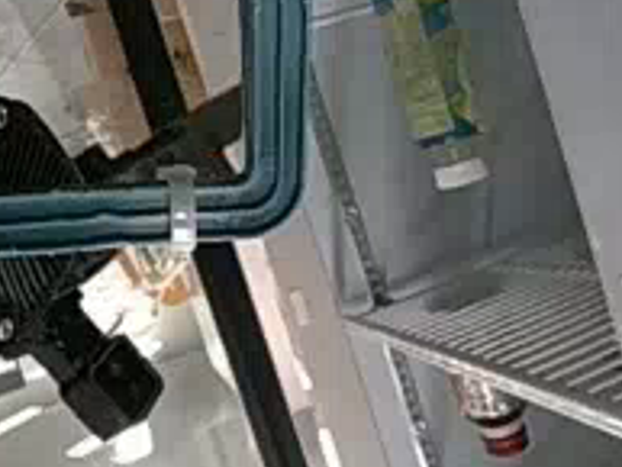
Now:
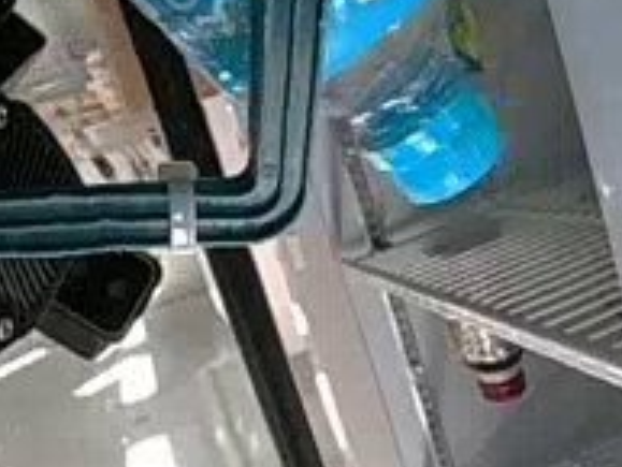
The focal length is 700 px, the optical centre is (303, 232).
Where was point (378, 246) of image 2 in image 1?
[380, 302]
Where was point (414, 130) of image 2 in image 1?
moved
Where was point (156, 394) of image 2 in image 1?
[153, 452]
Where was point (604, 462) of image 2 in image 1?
out of view
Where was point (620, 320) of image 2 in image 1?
[618, 373]
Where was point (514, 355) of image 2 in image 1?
[516, 410]
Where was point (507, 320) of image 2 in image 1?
[509, 374]
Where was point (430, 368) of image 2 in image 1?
[432, 423]
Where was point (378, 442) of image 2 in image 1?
out of view
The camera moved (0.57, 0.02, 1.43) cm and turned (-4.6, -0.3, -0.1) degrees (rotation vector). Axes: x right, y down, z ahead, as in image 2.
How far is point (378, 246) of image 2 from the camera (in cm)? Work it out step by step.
In image 1: (380, 302)
Lens distortion: small
With the camera's turn undone = (380, 302) rotated by (4.6, 0.3, 0.1) degrees = (383, 246)
Parallax in x = 383 - 378 = 5 px, too small to triangulate
Depth by eye ≈ 64.0 cm
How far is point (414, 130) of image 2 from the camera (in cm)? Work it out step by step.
In image 1: it moved, so can't triangulate
Depth by eye ≈ 16.6 cm
